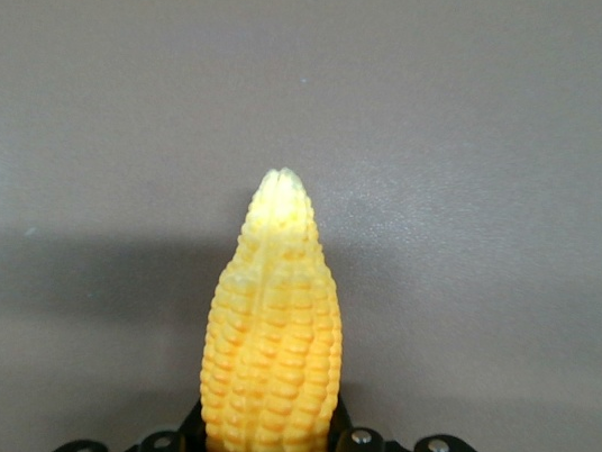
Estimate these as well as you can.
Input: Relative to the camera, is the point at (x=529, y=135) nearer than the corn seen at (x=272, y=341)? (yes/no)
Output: no
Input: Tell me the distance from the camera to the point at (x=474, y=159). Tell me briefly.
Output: About 0.165 m.
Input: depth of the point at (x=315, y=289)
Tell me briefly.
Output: 0.125 m or so.
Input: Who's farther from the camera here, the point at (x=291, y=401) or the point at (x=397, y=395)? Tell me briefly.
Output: The point at (x=397, y=395), it's more distant.
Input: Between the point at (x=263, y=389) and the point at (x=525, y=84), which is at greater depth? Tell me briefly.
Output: The point at (x=525, y=84), it's more distant.
